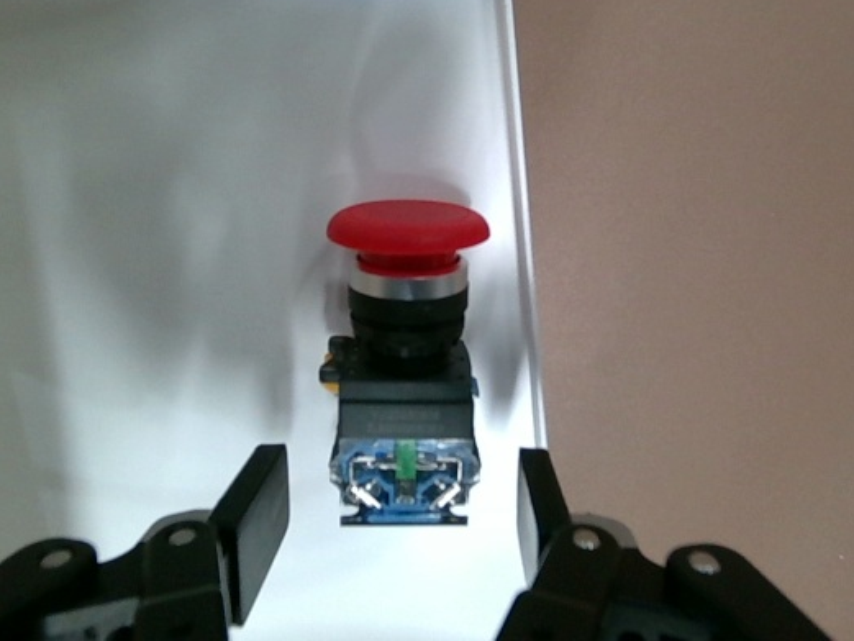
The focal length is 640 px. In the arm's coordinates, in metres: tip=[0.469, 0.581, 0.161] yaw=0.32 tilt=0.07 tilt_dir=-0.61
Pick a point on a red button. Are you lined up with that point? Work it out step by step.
Red button: at (408, 346)
Going straight down, the gripper lands at: (406, 481)
Gap right in the picture ≈ 0.001 m
Gap up in the picture ≈ 0.039 m
Picture right, in the arm's axes = (cos(yaw), sin(yaw)) = (cos(0.32), sin(0.32)) = (0.949, 0.315)
Picture up, in the arm's axes = (-sin(yaw), cos(yaw)) = (-0.315, 0.949)
Move = gap right × picture right + gap up × picture up = 0.001 × (0.949, 0.315) + 0.039 × (-0.315, 0.949) = (-0.011, 0.037) m
Target = tip + move = (0.469, 0.581) + (-0.011, 0.037) = (0.458, 0.618) m
Distance to move = √((-0.011)² + 0.037²) = 0.039 m
Lined up (within 0.02 m)? 0.039 ≥ 0.02, so no
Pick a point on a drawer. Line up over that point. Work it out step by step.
Drawer: at (166, 182)
Going straight down, the gripper lands at: (406, 481)
Gap right in the picture ≈ -0.064 m
Gap up in the picture ≈ 0.077 m
Picture right, in the arm's axes = (cos(yaw), sin(yaw)) = (cos(0.32), sin(0.32)) = (0.949, 0.315)
Picture up, in the arm's axes = (-sin(yaw), cos(yaw)) = (-0.315, 0.949)
Move = gap right × picture right + gap up × picture up = -0.064 × (0.949, 0.315) + 0.077 × (-0.315, 0.949) = (-0.085, 0.053) m
Target = tip + move = (0.469, 0.581) + (-0.085, 0.053) = (0.384, 0.634) m
Distance to move = √((-0.085)² + 0.053²) = 0.100 m
Lined up already (within 0.02 m)? 0.100 ≥ 0.02, so no
